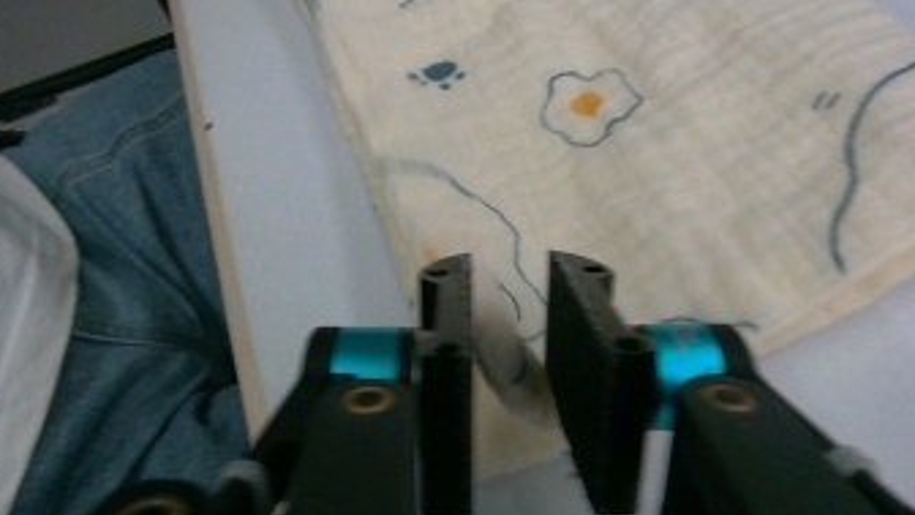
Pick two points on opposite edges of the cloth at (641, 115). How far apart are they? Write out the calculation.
True span ≈ 14.7 cm
Edges: (380, 201), (905, 30)
Apparent span = sqrt((905 - 380)^2 + (201 - 30)^2) = 552 px
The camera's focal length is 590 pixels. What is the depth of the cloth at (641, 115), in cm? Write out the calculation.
Depth = focal length * true span / apparent span = 590 * 14.7 / 552 = 15.7 cm
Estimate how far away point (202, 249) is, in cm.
30.5
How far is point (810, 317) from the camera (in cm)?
12.4
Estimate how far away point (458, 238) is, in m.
0.152
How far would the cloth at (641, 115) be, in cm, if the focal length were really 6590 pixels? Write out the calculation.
Depth = focal length * true span / apparent span = 6590 * 14.7 / 552 = 175.5 cm
